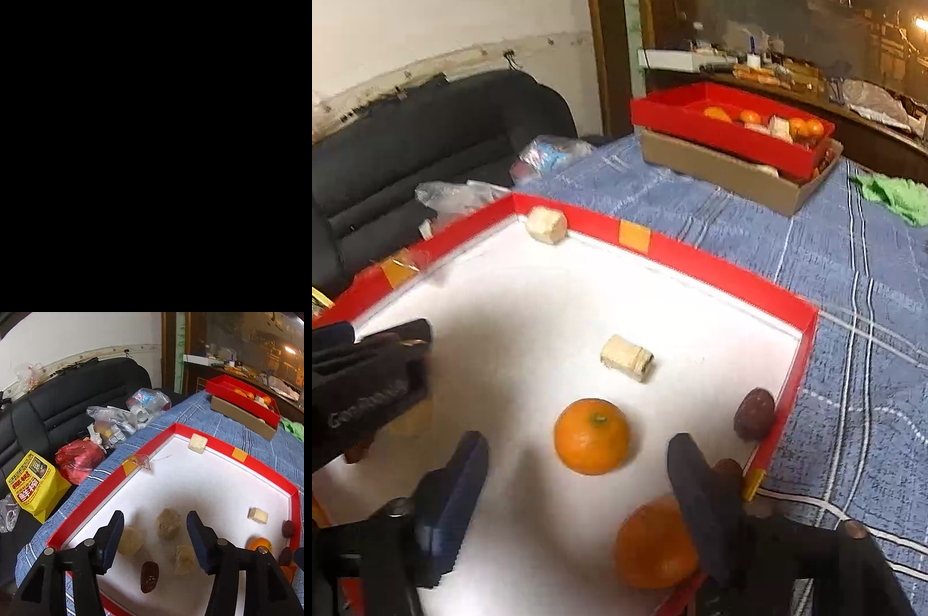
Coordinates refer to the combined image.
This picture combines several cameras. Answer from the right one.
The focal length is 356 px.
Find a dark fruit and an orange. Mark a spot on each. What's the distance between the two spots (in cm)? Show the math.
Dark fruit: pixel (754, 413), depth ≈ 15.0 cm
Orange: pixel (591, 436), depth ≈ 13.6 cm
Offset across the image ≈ 7.8 cm
Depth offset = 15.0 − 13.6 = 1.4 cm
Total distance = √(offset across the image² + depth offset²) = √(7.8² + 1.4²) = 7.9 cm
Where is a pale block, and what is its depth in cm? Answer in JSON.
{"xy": [627, 357], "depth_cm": 16.9}
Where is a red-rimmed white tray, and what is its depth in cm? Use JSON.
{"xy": [708, 273], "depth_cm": 21.7}
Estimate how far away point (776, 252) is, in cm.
25.5
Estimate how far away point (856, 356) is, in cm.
18.1
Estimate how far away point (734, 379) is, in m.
0.177
